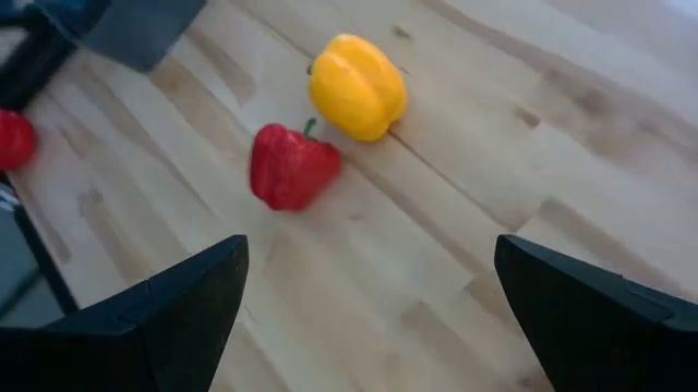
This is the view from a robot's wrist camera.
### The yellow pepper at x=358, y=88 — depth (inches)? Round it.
Approx. 11 inches.

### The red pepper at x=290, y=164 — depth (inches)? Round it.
Approx. 11 inches.

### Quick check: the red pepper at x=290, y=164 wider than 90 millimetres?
No.

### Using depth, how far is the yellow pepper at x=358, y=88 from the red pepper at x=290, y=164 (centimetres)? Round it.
Approx. 8 centimetres.

